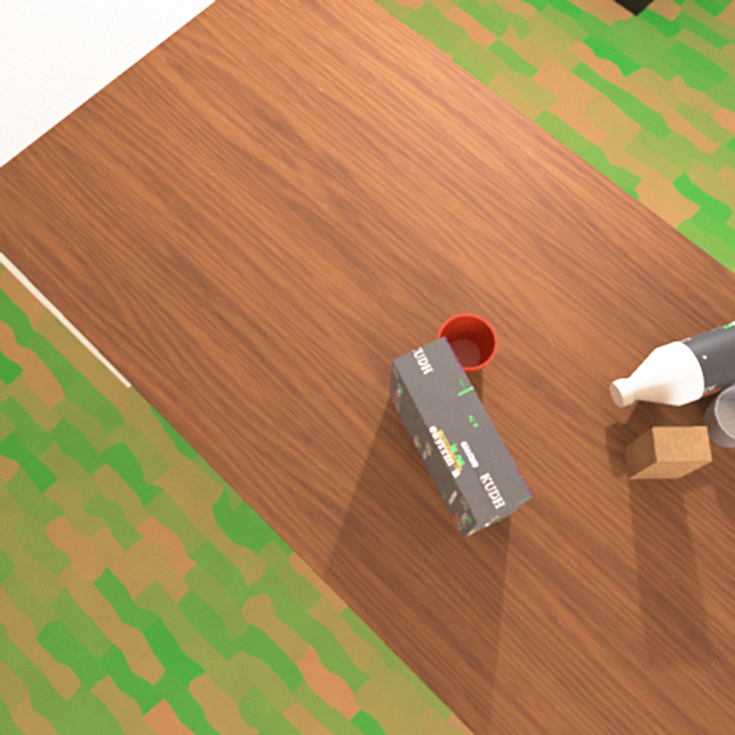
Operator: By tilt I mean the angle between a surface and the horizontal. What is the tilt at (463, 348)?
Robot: 0°.
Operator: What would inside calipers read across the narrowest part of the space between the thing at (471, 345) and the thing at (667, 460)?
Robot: 7.1 inches.
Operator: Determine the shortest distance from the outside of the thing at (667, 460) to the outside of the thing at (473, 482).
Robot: 5.6 inches.
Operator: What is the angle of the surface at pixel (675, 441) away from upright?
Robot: 90°.
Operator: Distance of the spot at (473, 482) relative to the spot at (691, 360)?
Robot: 11.8 inches.
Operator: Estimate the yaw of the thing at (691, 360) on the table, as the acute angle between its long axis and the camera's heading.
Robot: 72°.
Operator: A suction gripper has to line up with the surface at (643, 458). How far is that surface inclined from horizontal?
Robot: 90°.
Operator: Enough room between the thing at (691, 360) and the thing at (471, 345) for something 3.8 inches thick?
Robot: Yes.
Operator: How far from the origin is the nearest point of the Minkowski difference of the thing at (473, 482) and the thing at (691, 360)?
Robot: 6.5 inches.
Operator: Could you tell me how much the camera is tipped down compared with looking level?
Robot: 71°.
